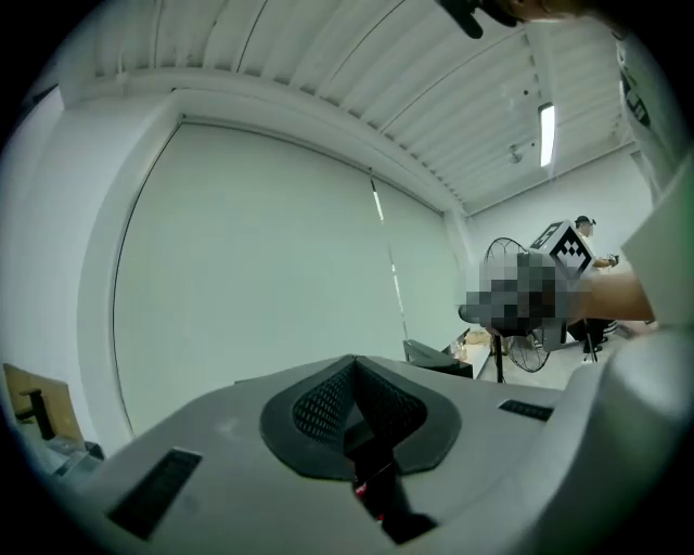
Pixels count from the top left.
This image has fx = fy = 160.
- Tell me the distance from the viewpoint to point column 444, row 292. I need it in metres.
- 1.824 metres
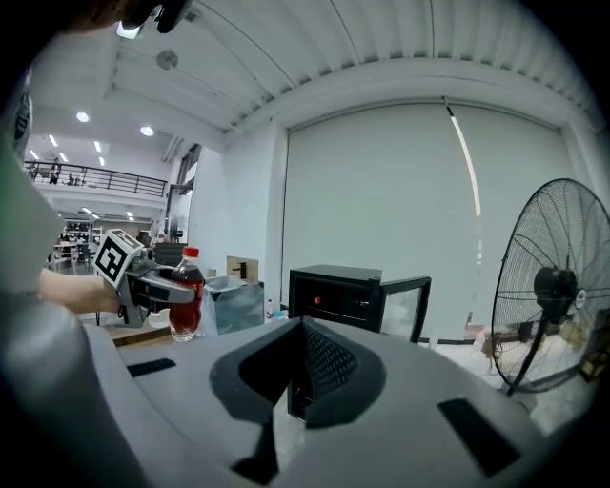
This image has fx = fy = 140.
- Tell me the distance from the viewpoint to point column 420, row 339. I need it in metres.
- 0.799 metres
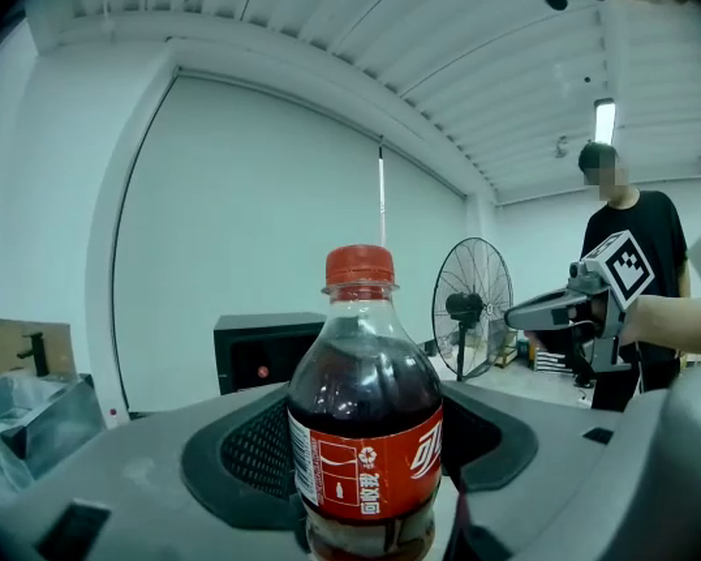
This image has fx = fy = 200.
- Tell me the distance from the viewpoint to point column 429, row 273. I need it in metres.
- 1.932 metres
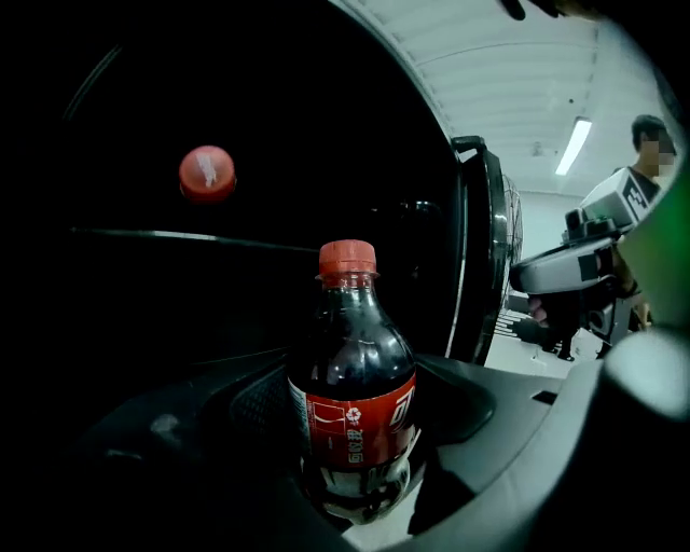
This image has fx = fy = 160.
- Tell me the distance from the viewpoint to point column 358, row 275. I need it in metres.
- 0.107 metres
